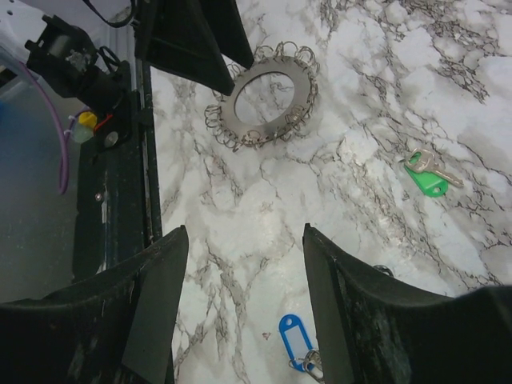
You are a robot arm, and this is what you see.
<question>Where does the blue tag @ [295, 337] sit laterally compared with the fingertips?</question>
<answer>4.0 centimeters right.</answer>
